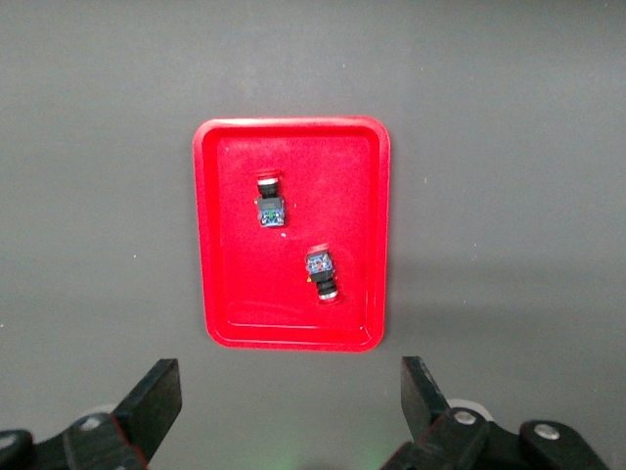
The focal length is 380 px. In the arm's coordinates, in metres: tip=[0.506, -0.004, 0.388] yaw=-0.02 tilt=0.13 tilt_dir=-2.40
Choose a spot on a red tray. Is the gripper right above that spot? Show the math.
Red tray: at (331, 161)
Where the gripper would land: (335, 233)
Offset right in the image: about -0.004 m
Offset up in the image: about 0.103 m
Image right, in the arm's axes = (cos(yaw), sin(yaw)) = (cos(-0.02), sin(-0.02)) = (1.000, -0.020)
Image up, in the arm's axes = (-sin(yaw), cos(yaw)) = (0.020, 1.000)
Move = offset right * image right + offset up * image up = -0.004 * (1.000, -0.020) + 0.103 * (0.020, 1.000) = (-0.002, 0.103) m
Goal = tip + move = (0.506, -0.004) + (-0.002, 0.103) = (0.504, 0.099) m
Distance to move = sqrt((-0.002)^2 + 0.103^2) = 0.103 m
Lined up (within 0.02 m)? 0.103 >= 0.02, so no
